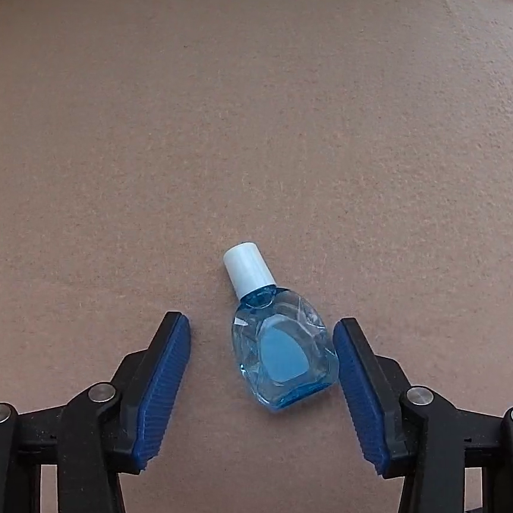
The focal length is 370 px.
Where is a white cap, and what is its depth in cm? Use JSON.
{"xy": [248, 271], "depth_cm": 11.9}
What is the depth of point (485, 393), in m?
0.12
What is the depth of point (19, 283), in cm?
12.5
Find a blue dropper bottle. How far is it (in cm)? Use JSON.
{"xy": [284, 351], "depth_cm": 10.8}
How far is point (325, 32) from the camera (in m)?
0.18
